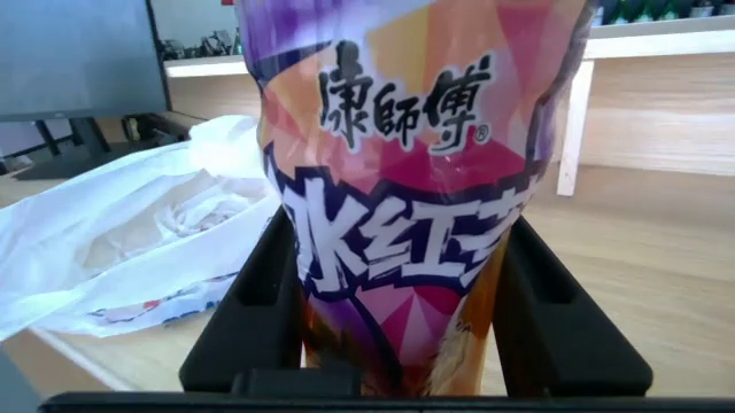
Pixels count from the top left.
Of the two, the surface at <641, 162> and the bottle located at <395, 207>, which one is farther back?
Farther: the surface at <641, 162>

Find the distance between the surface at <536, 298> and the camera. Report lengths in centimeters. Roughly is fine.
Roughly 8 cm from the viewpoint.

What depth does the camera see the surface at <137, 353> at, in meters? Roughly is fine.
The depth is 0.31 m.

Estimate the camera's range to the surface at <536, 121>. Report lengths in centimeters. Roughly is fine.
Depth: 6 cm.

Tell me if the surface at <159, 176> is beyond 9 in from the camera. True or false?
true

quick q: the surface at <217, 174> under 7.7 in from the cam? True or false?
false

